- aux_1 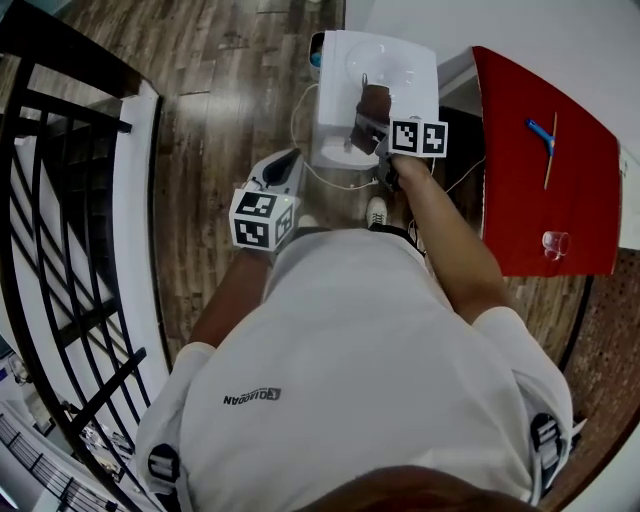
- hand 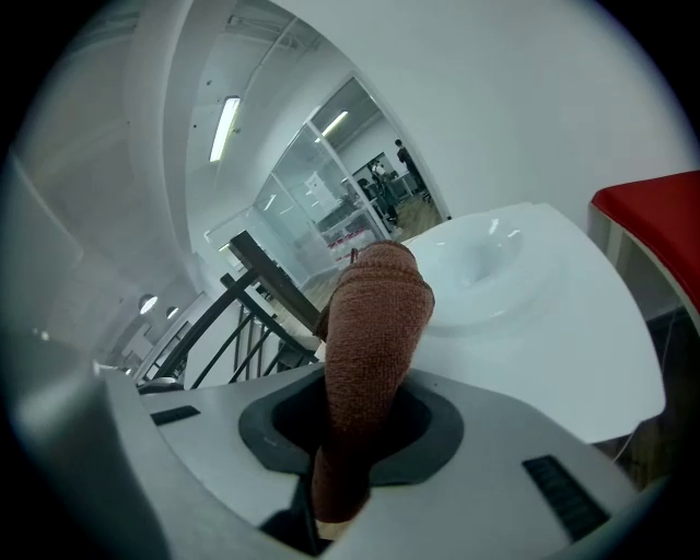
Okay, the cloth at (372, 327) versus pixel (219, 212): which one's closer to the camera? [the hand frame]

the cloth at (372, 327)

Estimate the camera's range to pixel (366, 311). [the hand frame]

about 0.07 m

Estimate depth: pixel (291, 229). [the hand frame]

about 3.38 m

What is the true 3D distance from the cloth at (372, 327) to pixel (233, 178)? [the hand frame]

about 4.29 m

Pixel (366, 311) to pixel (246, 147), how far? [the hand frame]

about 3.57 m

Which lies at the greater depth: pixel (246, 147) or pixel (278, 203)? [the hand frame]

pixel (278, 203)

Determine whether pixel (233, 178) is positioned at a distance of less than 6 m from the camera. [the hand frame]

yes

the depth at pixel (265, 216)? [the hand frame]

about 3.41 m

